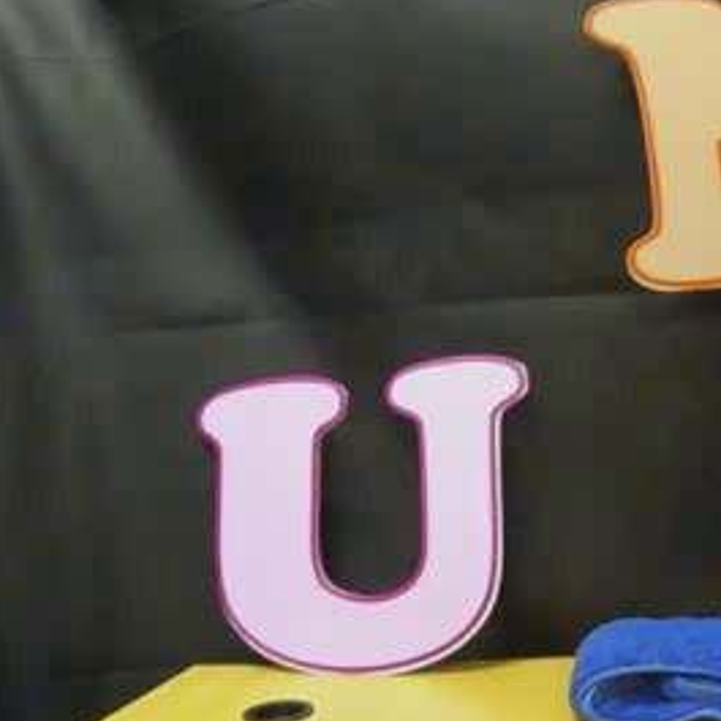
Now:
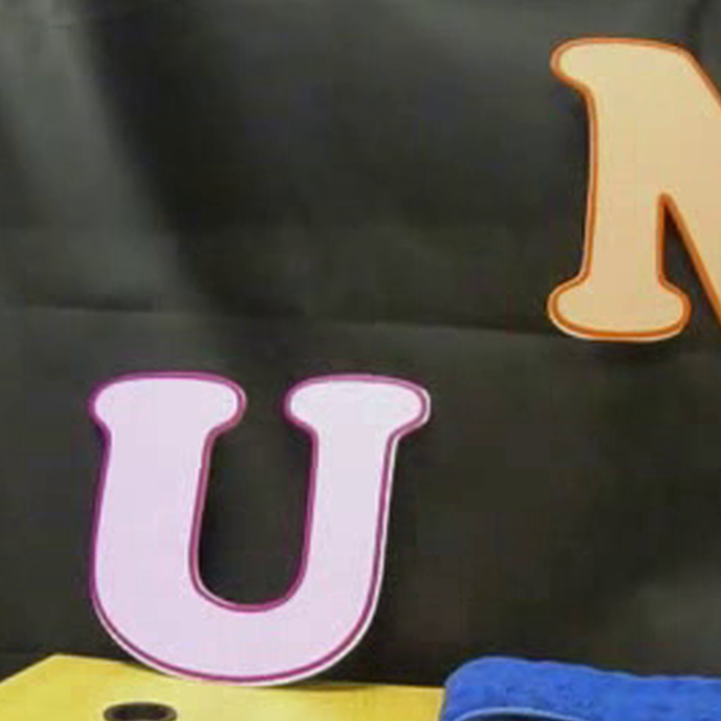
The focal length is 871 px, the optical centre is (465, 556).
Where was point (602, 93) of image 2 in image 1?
[640, 50]
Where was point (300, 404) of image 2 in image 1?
[401, 392]
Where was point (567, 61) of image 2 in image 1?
[599, 23]
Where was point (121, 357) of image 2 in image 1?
[219, 370]
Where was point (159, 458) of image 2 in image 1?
[270, 463]
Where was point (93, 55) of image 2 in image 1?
[137, 84]
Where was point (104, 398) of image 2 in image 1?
[209, 412]
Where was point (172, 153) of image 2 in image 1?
[232, 168]
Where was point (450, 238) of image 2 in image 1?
[519, 211]
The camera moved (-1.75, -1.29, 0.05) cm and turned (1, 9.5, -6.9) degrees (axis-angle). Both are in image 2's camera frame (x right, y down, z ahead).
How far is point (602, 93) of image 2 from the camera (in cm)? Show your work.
Same point in image 1: (640, 50)
Lens distortion: too large to triangulate
Depth ≈ 63.0 cm
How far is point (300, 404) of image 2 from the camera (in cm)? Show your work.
Same point in image 1: (401, 392)
Lens distortion: too large to triangulate
Depth ≈ 70.0 cm
